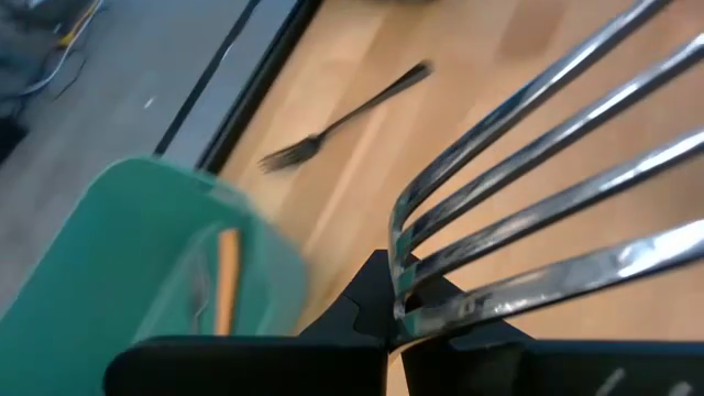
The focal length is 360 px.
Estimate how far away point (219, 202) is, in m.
0.34
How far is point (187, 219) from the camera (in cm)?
36.3
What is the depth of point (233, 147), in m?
0.42
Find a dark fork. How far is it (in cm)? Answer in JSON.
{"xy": [292, 155], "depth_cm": 38.7}
